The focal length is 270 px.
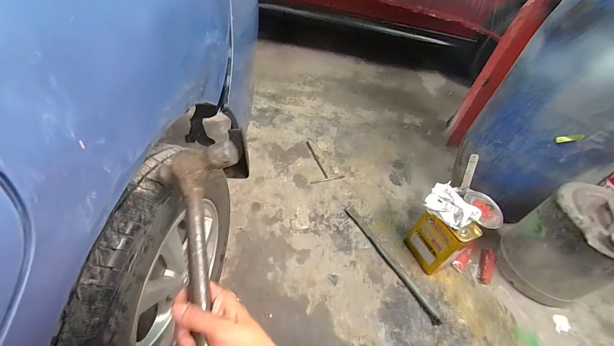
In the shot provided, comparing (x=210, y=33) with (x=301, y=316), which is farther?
(x=301, y=316)

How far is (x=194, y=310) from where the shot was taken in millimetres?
335

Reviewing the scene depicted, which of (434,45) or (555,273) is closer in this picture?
(555,273)

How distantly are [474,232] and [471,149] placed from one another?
45.1cm

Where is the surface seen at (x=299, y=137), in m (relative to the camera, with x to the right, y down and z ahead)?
(-0.045, -0.220, 1.664)

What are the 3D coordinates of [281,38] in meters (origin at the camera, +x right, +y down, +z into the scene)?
(-0.236, -1.247, 2.526)

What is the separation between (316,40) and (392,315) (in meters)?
2.336

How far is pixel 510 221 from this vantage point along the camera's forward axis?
46.05 inches

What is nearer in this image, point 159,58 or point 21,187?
point 21,187

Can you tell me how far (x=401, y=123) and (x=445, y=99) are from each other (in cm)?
53.6

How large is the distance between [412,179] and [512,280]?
2.051 ft

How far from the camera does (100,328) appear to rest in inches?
14.83

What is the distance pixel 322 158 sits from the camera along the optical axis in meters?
1.548

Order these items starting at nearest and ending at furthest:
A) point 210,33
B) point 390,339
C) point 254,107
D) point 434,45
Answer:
point 210,33
point 390,339
point 254,107
point 434,45

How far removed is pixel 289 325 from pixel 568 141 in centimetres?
109.6

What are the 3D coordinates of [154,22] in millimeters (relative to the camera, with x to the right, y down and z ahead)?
(-185, -183, 331)

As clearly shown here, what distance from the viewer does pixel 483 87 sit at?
1.344 meters

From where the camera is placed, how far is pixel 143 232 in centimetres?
43.3

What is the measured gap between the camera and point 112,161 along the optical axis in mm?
293

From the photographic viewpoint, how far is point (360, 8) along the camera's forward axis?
6.729 ft

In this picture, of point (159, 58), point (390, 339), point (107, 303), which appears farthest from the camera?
point (390, 339)

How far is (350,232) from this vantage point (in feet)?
3.984

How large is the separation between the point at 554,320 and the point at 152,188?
1.400 metres
